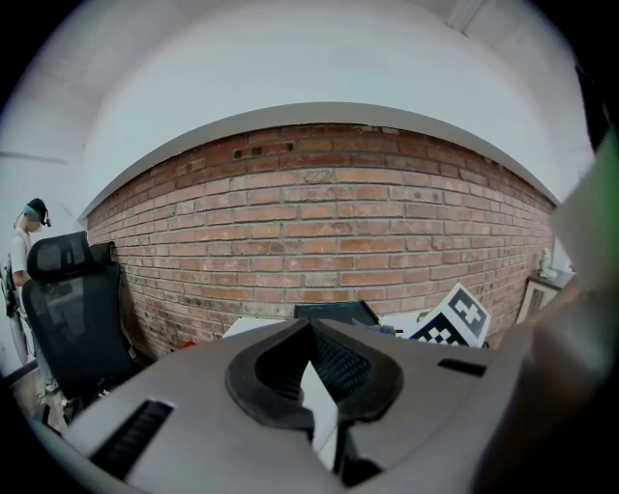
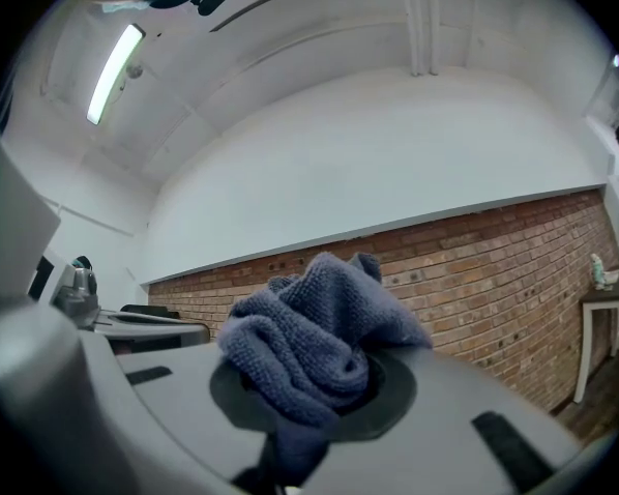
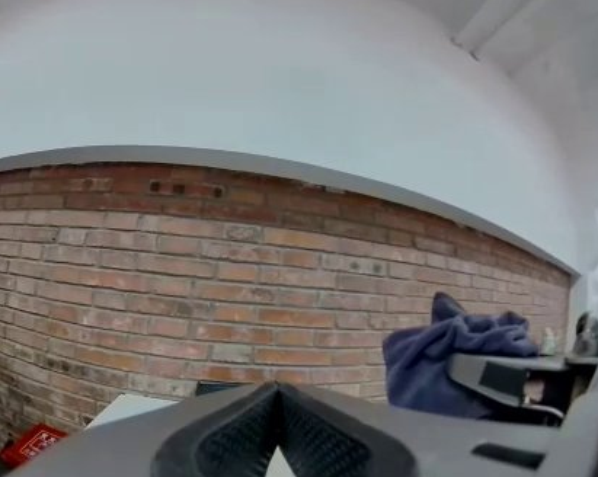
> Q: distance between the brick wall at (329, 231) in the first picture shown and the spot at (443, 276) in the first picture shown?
Straight line: 20.0 in.
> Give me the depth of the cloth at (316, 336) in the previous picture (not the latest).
2.4 in, roughly.
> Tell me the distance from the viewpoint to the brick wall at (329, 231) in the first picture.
About 18.6 in.
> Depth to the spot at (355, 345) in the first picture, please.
It's about 2.7 in away.
